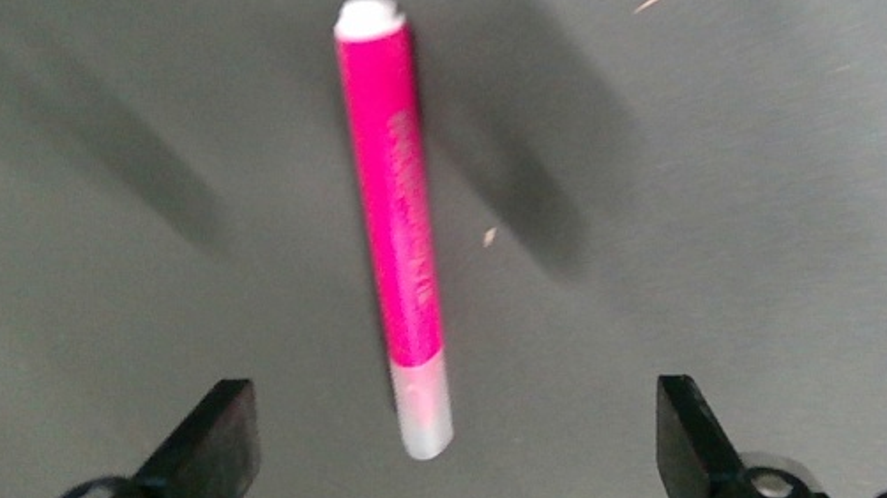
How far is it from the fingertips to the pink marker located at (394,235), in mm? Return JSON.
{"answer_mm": 47}

